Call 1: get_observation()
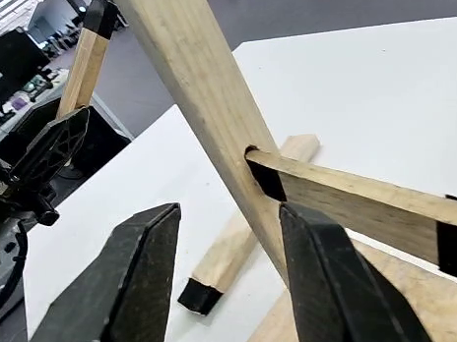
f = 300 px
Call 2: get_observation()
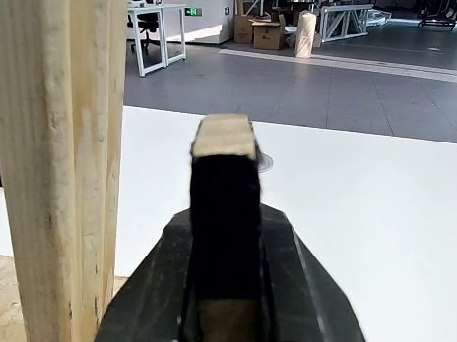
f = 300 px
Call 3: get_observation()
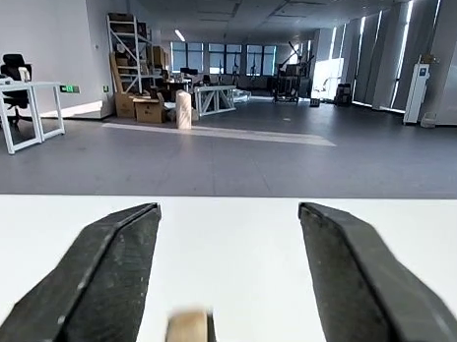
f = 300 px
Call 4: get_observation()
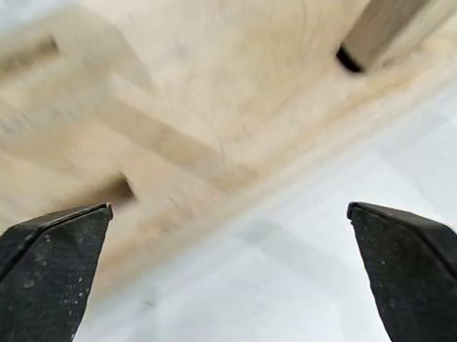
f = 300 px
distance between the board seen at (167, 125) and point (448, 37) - 0.145 m
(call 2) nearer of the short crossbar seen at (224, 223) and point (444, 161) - the short crossbar seen at (224, 223)
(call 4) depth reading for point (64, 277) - 0.073 m
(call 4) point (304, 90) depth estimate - 0.145 m
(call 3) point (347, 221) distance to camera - 0.075 m
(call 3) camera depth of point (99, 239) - 0.068 m
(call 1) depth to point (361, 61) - 0.455 m
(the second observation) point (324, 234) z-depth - 0.255 m
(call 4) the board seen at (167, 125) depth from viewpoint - 0.144 m
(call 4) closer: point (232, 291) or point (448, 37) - point (232, 291)
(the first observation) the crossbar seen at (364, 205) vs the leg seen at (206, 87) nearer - the crossbar
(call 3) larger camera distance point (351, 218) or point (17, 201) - point (17, 201)
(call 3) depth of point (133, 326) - 0.075 m
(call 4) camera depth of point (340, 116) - 0.137 m
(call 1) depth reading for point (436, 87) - 0.339 m
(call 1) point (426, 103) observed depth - 0.331 m
